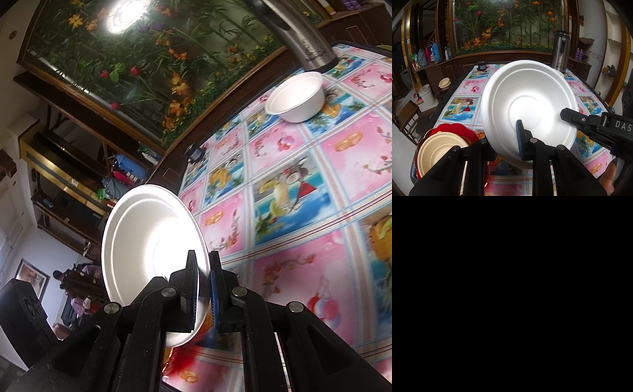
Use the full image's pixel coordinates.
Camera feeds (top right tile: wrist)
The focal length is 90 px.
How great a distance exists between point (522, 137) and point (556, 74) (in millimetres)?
101

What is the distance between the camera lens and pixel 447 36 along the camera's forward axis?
107.5 cm

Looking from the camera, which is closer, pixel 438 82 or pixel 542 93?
pixel 542 93

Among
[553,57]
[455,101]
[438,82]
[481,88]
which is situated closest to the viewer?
[455,101]

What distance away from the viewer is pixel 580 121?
0.289 feet

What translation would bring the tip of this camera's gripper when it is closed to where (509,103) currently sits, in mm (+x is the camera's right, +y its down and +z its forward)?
(2, -28, 0)

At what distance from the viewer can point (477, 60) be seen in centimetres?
126.0

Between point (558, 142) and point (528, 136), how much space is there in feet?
0.181

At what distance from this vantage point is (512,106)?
5.29 inches

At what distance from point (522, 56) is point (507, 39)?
346 mm

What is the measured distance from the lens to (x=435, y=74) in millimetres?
1154

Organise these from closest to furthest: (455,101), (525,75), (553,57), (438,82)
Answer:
(525,75), (455,101), (553,57), (438,82)

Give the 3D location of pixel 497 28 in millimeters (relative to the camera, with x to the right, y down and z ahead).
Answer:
(-146, -991, 1028)

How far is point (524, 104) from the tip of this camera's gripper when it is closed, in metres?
0.037

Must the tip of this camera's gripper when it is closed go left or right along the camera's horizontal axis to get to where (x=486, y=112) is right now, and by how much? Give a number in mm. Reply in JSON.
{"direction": "left", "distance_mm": 19}

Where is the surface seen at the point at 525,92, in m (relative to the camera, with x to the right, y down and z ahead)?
(0.027, -0.009, 0.142)

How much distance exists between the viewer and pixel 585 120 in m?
0.084

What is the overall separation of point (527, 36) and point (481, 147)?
1.485m

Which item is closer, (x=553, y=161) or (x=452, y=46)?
(x=553, y=161)

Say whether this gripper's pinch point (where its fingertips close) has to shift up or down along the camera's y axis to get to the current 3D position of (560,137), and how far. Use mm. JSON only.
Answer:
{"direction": "down", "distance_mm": 20}

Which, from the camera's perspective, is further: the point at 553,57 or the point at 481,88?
the point at 553,57

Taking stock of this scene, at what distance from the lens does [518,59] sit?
50.08 inches

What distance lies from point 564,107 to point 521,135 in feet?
0.285

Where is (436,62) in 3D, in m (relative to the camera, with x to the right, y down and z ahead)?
(-1.185, -0.604, 1.123)

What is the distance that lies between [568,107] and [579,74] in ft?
5.505

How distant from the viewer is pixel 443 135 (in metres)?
0.157

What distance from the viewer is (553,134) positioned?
0.394 ft
